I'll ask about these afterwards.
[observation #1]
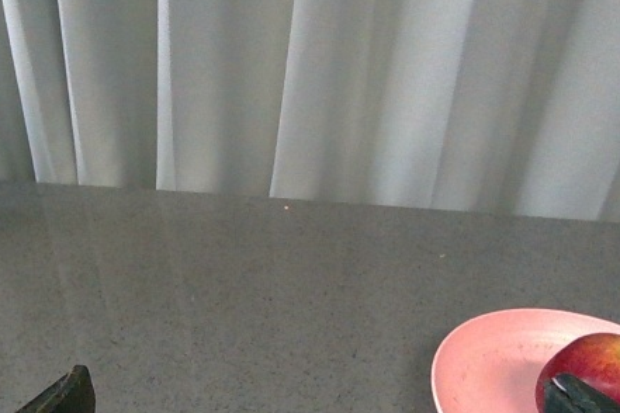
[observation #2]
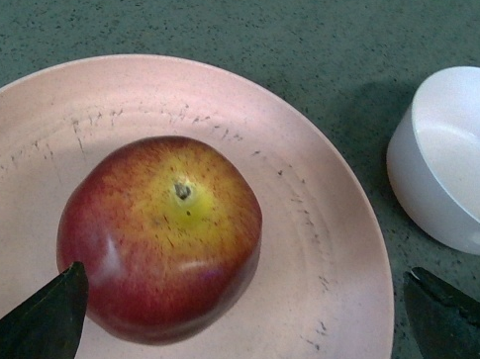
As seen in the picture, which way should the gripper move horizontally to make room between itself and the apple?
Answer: right
